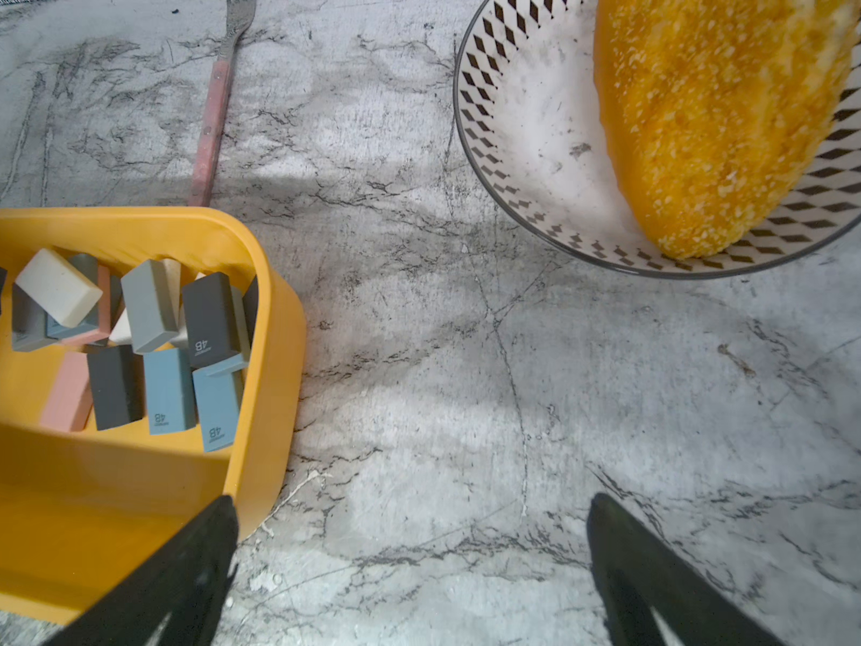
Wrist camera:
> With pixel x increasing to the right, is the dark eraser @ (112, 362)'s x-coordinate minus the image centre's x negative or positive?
negative
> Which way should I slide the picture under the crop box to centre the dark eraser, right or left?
right
